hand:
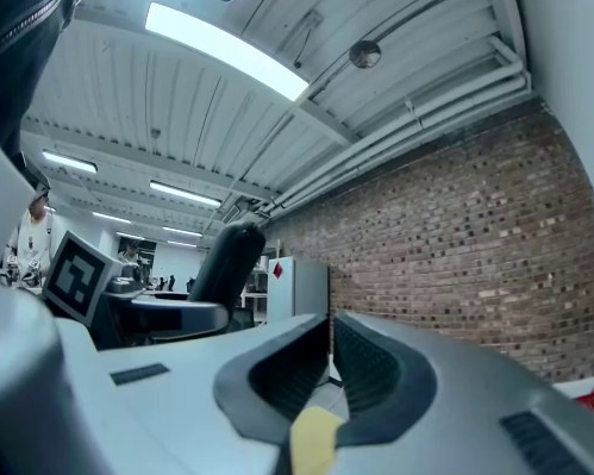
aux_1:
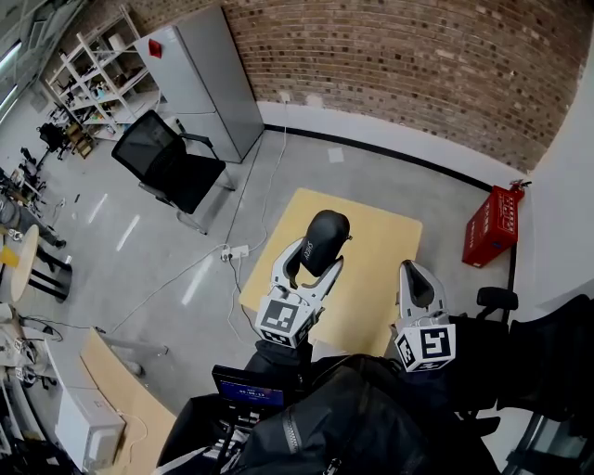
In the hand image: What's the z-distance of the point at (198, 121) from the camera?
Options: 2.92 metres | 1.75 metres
1.75 metres

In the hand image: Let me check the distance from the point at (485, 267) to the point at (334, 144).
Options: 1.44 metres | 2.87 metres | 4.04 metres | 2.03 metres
2.03 metres

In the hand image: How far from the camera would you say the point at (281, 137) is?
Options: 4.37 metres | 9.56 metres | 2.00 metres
2.00 metres

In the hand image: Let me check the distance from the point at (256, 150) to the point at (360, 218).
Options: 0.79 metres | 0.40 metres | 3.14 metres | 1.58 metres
1.58 metres

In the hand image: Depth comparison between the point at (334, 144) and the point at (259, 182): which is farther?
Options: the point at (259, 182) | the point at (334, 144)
the point at (259, 182)

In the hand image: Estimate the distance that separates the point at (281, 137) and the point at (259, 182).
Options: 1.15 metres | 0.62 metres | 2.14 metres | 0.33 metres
1.15 metres

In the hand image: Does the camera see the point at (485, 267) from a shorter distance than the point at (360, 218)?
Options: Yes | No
Yes

